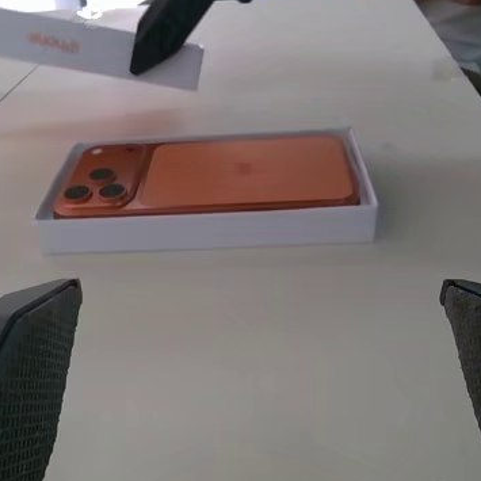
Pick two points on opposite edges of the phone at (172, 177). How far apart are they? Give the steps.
Physical size ≈ 15.7 cm
Edges: (64, 183), (351, 169)
Size in the image = √((351 − 64)² + (183 − 169)²) = 287 px
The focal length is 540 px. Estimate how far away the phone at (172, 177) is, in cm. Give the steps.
Distance from the camera = focal length × physical size / size in the image = 540 × 15.7 / 287 = 29.5 cm
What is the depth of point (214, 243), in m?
0.280
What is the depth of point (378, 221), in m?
0.290
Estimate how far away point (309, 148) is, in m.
0.306
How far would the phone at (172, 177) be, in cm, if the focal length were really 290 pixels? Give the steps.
Distance from the camera = focal length × physical size / size in the image = 290 × 15.7 / 287 = 15.9 cm
